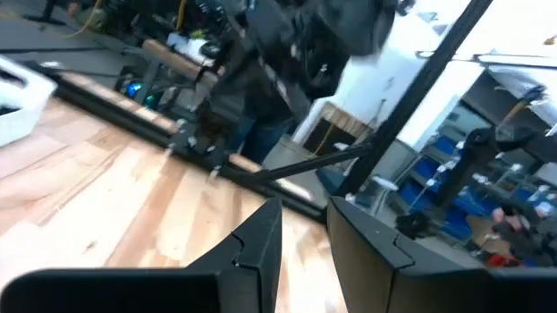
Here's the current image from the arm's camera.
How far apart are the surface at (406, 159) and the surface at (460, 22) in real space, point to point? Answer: 2.06 m
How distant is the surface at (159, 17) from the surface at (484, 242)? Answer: 6.28 m
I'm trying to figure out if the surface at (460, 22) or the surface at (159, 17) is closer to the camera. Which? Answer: the surface at (460, 22)
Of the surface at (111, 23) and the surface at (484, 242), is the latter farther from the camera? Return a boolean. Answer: true
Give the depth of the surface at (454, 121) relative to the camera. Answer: 4.66 m
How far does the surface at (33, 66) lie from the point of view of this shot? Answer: 0.59 m
